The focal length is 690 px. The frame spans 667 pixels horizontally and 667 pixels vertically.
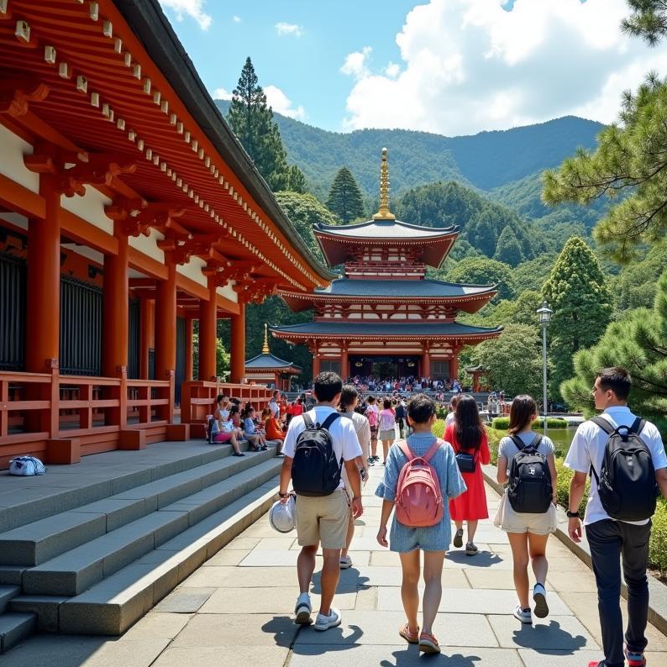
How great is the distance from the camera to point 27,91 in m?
5.88

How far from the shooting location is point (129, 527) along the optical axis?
235 inches

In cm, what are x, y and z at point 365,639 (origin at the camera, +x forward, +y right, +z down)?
(443, 20, 197)

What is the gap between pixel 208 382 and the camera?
12918mm

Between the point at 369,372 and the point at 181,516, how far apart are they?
113ft

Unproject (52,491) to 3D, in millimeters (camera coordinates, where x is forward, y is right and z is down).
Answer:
(5706, -2276, 1278)

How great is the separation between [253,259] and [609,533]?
11782 mm

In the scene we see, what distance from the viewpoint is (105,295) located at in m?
9.64

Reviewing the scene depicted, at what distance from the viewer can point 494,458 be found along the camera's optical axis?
587 inches

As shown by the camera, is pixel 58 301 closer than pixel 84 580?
No

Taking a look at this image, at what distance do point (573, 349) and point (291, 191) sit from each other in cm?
3139

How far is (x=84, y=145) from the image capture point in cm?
791

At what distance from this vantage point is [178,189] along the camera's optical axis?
29.8 feet

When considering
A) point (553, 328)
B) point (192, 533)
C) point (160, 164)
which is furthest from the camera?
point (553, 328)

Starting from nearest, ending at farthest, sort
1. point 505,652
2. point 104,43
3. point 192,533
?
point 505,652 < point 104,43 < point 192,533

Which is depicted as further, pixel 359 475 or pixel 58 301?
pixel 58 301

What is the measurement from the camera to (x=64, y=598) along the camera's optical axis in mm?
4466

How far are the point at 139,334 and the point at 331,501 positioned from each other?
10947 millimetres

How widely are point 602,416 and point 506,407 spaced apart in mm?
33986

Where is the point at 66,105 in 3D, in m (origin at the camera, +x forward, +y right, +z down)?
(6.62, -2.50, -2.15)

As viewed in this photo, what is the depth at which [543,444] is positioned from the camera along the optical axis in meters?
5.01

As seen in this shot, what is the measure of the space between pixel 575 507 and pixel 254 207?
7.31 metres

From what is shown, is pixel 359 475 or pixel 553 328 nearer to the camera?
pixel 359 475
